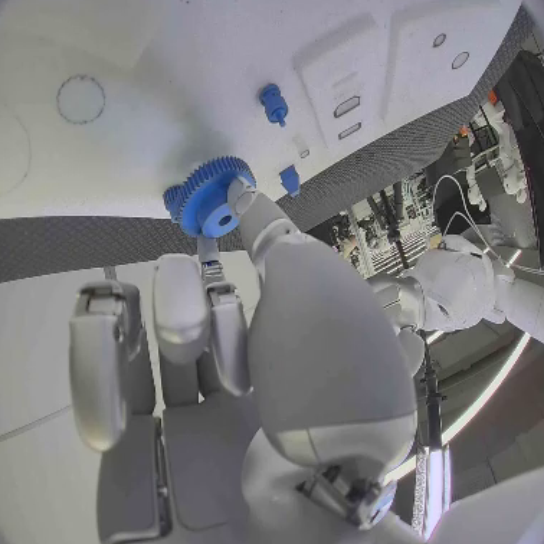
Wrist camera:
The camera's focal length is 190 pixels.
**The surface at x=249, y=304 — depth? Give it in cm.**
Approx. 131.4 cm

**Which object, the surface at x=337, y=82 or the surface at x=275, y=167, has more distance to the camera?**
The surface at x=275, y=167

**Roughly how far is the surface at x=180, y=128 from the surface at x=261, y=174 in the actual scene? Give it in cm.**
Approx. 10.9 cm

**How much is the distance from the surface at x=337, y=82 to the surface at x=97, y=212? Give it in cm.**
Approx. 19.7 cm

